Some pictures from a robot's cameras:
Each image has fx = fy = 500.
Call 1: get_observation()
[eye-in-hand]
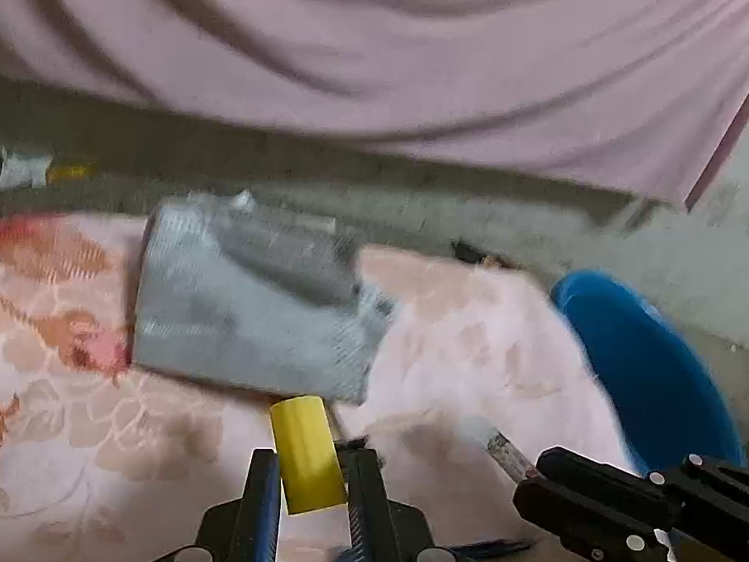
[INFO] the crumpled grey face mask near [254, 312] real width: 0.064 m
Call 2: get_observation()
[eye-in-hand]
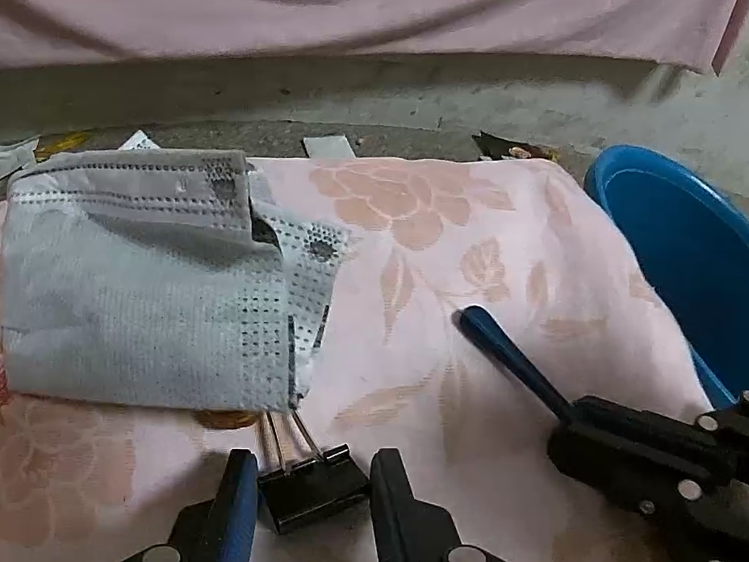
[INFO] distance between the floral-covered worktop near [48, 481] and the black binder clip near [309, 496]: 0.066 m
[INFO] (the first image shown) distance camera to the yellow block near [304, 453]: 0.119 m
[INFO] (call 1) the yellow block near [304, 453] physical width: 0.014 m
